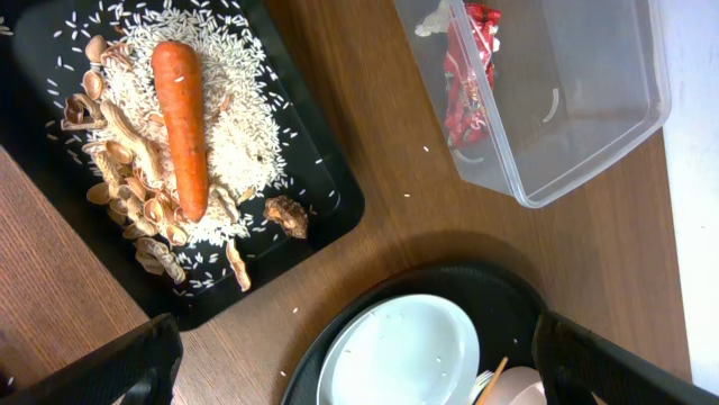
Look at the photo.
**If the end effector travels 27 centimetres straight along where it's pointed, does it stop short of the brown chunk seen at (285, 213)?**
No

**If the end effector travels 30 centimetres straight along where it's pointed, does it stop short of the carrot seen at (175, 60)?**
No

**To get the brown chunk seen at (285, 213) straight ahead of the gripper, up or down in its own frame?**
Down

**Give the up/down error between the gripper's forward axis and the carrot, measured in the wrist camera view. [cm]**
5.1 centimetres up

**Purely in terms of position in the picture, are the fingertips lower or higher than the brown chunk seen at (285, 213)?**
Lower

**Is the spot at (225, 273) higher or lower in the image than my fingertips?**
Higher

